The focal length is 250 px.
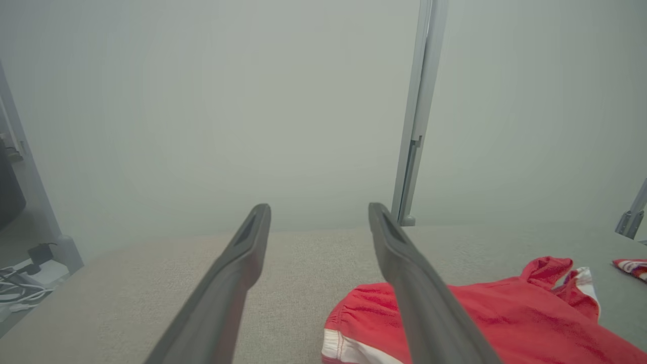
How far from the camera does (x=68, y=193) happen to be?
2.077ft

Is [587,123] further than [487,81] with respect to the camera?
Yes

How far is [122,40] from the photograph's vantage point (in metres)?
0.54

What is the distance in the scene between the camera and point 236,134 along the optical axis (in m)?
0.65

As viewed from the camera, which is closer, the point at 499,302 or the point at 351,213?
the point at 499,302

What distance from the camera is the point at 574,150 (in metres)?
0.79

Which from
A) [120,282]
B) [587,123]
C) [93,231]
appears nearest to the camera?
[120,282]

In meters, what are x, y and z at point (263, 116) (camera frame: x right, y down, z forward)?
(-0.153, -0.156, 0.644)

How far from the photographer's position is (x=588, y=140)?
78.6cm

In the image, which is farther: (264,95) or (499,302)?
(264,95)

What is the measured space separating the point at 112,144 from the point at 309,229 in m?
0.57

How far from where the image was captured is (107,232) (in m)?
0.69

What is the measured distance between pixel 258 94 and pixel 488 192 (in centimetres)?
78.5

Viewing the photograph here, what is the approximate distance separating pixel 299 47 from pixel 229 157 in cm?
33.3

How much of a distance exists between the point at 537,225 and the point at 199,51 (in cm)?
85.1

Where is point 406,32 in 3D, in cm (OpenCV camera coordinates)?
(21.0, -36.5, 62.1)

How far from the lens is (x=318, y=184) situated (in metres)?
0.73

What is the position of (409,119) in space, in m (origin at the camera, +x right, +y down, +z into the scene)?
(0.246, -0.163, 0.705)

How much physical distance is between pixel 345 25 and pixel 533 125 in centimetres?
64.9

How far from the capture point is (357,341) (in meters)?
0.21

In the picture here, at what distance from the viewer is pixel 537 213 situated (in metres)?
0.87

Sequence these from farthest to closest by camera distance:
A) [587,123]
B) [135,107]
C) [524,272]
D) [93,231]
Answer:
1. [587,123]
2. [93,231]
3. [135,107]
4. [524,272]

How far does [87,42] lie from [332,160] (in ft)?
2.09
